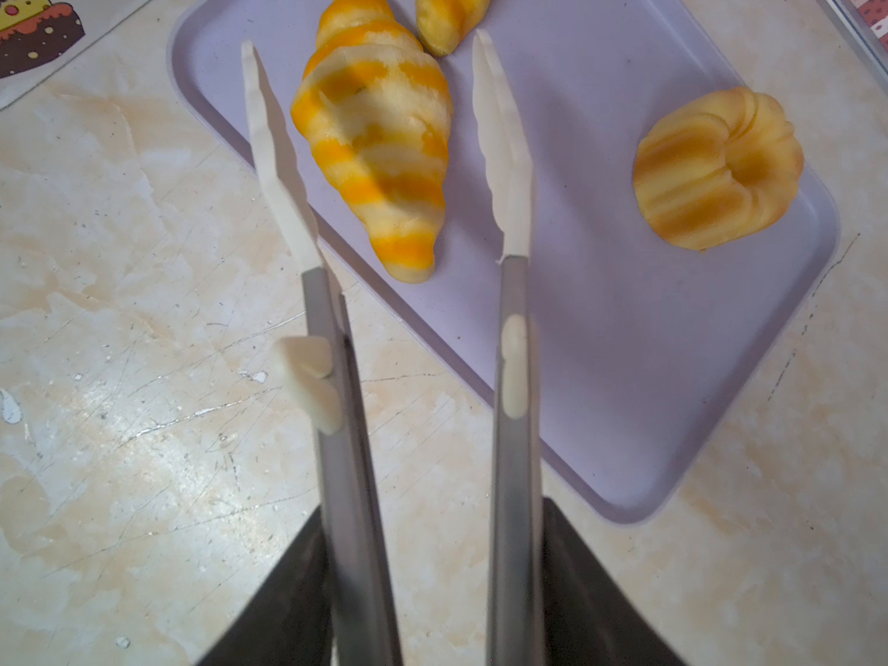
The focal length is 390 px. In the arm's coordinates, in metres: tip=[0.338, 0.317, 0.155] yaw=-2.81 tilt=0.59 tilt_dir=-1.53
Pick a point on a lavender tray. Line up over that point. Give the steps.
Lavender tray: at (626, 359)
Spot straight below the gripper: (387, 424)
Error right in the picture ≈ 0.156 m
Error up in the picture ≈ 0.036 m
Picture right, in the arm's axes = (cos(yaw), sin(yaw)) = (cos(-2.81), sin(-2.81)) = (-0.946, -0.326)
Picture up, in the arm's axes = (-sin(yaw), cos(yaw)) = (0.326, -0.946)
Move = error right × picture right + error up × picture up = 0.156 × (-0.946, -0.326) + 0.036 × (0.326, -0.946) = (-0.136, -0.085) m
Goal = tip + move = (0.338, 0.317) + (-0.136, -0.085) = (0.202, 0.232) m
Length of the move = √((-0.136)² + (-0.085)²) = 0.160 m
Already lined up (within 0.02 m)? 0.160 ≥ 0.02, so no
